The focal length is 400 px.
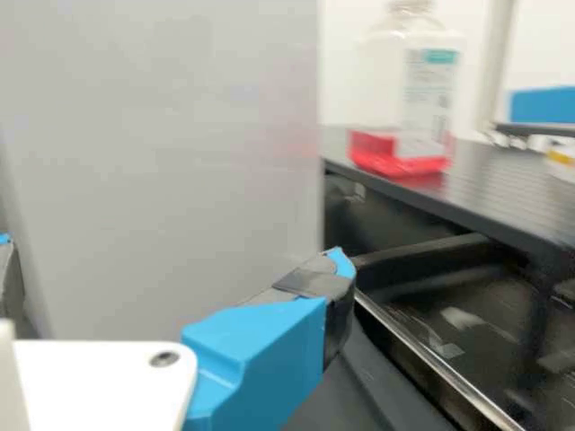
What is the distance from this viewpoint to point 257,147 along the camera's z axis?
34.0cm

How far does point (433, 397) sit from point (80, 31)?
34.5cm

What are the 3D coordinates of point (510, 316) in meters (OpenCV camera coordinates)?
(0.230, 0.102, 0.415)

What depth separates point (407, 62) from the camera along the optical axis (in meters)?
0.318

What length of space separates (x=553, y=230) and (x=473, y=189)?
89 millimetres

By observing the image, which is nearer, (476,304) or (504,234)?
(504,234)

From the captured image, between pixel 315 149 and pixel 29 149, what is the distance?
0.762 feet

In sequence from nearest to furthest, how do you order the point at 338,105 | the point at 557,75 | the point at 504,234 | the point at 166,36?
the point at 504,234
the point at 166,36
the point at 557,75
the point at 338,105

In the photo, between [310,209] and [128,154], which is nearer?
[128,154]

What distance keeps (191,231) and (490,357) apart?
279mm

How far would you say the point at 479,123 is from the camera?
61.0cm

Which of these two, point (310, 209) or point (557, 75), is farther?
point (557, 75)

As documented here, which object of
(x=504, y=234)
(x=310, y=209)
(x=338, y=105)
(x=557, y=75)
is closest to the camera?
(x=504, y=234)

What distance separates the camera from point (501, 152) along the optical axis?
0.452m

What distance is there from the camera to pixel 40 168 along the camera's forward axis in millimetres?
256

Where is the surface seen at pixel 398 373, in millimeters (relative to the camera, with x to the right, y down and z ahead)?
(93, 129, 335)

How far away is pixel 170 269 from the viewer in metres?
0.322

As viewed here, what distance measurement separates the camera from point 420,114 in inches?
13.25

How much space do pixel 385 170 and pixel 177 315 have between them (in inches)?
8.57

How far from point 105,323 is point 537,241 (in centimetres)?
29.3

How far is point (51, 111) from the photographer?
25.2 centimetres

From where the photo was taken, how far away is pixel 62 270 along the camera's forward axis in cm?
28.2

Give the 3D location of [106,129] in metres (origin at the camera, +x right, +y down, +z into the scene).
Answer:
(-0.120, -0.059, 0.272)
